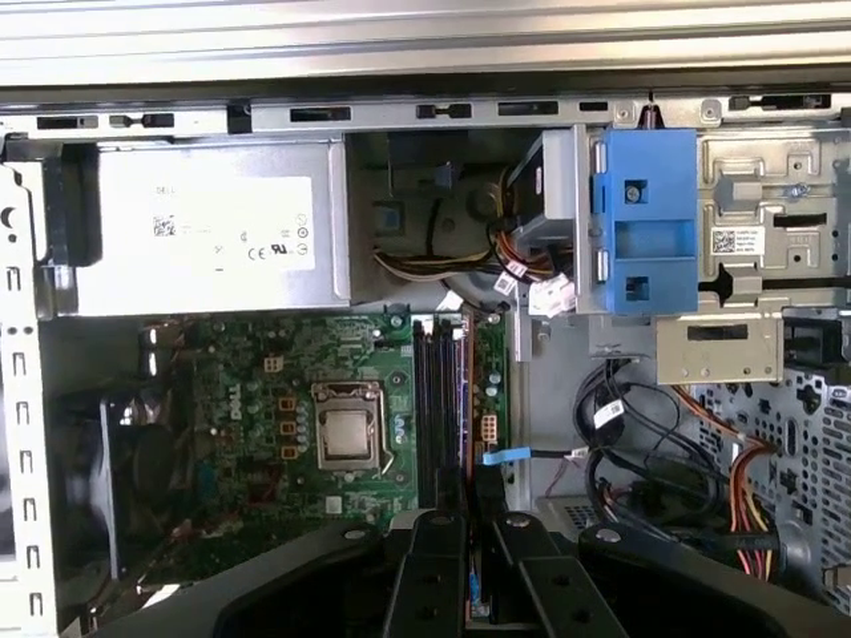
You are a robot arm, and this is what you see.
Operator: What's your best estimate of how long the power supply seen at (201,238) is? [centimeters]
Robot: The maximum extent of the power supply seen at (201,238) is roughly 10.8 centimeters.
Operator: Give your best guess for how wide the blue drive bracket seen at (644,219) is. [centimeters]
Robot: Side to side, the width of the blue drive bracket seen at (644,219) is about 4.5 centimeters.
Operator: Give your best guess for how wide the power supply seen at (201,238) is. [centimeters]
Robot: The power supply seen at (201,238) measures 7.6 centimeters across.
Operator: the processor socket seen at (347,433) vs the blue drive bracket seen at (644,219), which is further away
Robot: Out of the processor socket seen at (347,433) and the blue drive bracket seen at (644,219), the one further from the camera is the processor socket.
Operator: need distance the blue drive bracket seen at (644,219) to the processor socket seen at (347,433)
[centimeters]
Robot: The 3D distance between the blue drive bracket seen at (644,219) and the processor socket seen at (347,433) comes to 25.5 centimeters.
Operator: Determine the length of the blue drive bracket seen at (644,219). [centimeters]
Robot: Tip to tip, the blue drive bracket seen at (644,219) measures about 8.1 centimeters.
